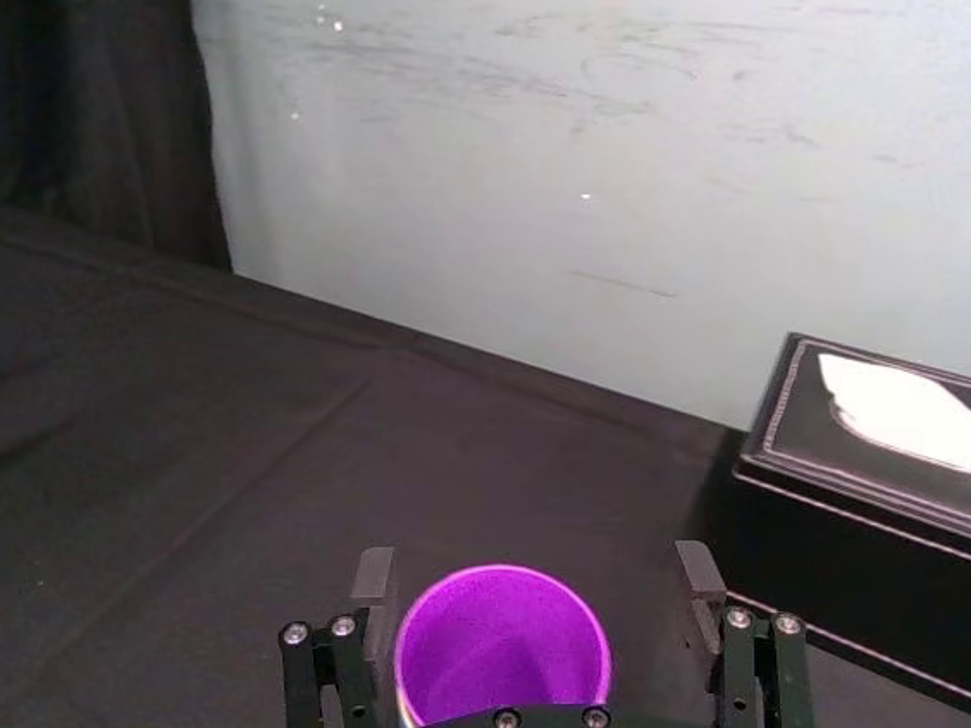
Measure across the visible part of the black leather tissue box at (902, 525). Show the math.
Actual span ~ 14.7 cm
Edge pixels: (868, 662), (942, 372)
Span in pixels = sqrt((942 - 868)**2 + (662 - 372)**2) = 299 px
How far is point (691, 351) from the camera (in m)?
0.733
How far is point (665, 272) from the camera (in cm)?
70.4
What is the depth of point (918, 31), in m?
0.510
